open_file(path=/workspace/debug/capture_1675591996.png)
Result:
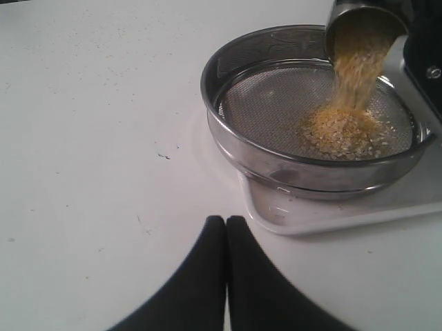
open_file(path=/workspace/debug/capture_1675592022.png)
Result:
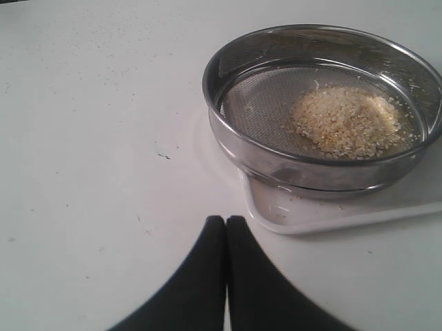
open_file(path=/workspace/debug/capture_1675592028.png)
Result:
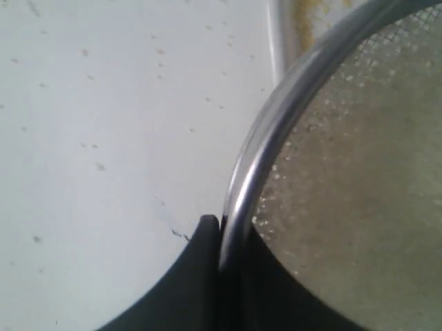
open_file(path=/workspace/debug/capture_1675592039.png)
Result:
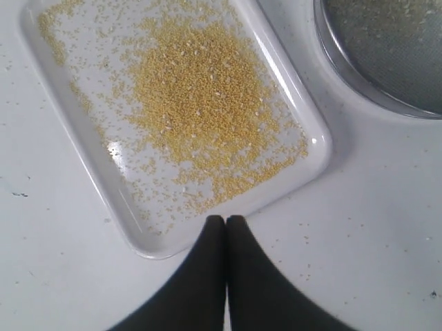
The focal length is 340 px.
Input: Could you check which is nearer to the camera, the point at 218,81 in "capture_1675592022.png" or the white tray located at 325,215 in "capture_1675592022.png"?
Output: the white tray located at 325,215 in "capture_1675592022.png"
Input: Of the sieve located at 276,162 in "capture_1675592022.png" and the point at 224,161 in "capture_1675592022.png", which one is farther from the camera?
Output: the point at 224,161 in "capture_1675592022.png"
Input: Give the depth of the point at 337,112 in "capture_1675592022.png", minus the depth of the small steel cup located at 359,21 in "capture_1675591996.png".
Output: 5.3 cm
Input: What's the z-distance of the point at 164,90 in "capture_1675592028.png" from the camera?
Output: 19.3 cm
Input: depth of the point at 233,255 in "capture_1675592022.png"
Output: 8.9 cm
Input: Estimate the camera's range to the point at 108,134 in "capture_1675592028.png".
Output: 19.3 cm
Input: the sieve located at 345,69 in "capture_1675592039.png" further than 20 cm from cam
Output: yes
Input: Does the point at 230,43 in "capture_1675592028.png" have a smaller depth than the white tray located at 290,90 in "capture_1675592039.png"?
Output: yes
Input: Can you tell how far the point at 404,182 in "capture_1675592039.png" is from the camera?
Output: 29.0 cm
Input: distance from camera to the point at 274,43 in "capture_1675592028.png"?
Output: 19.5 cm
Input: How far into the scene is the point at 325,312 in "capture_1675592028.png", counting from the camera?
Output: 6.4 cm
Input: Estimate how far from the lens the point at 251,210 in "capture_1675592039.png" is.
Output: 28.7 cm
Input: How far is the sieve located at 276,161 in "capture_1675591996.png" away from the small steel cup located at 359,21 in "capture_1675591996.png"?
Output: 12.1 cm
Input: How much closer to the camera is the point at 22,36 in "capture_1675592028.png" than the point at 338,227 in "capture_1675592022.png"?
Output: 7.2 cm
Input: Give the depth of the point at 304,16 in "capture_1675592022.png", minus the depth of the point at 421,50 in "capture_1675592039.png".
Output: 21.8 cm
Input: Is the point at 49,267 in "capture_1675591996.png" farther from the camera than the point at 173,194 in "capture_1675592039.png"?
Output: no
